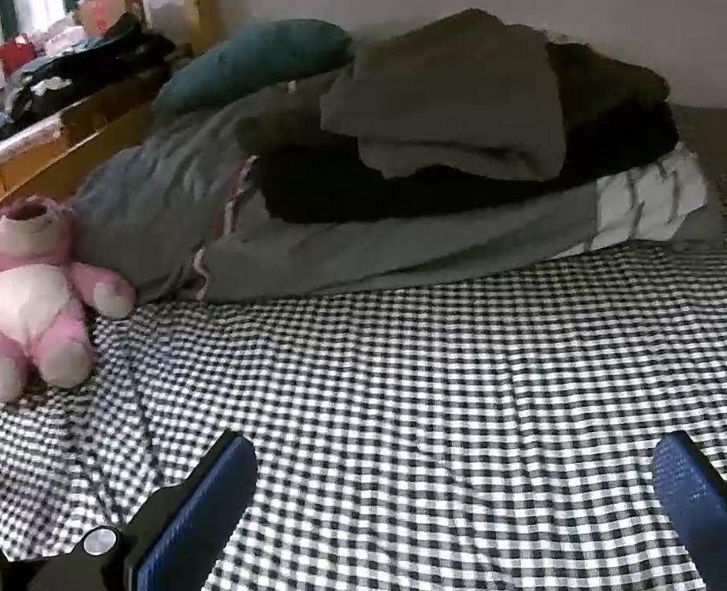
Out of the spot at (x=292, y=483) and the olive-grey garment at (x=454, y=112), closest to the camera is the spot at (x=292, y=483).
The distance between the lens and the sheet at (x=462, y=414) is 55.0 centimetres.
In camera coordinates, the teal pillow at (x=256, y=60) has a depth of 112.0 centimetres.
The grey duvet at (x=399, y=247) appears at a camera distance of 71.2 centimetres.
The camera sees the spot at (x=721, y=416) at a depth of 44.0 centimetres.
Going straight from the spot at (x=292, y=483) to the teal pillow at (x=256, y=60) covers 101.6 centimetres.
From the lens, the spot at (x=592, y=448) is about 47.0 centimetres away.
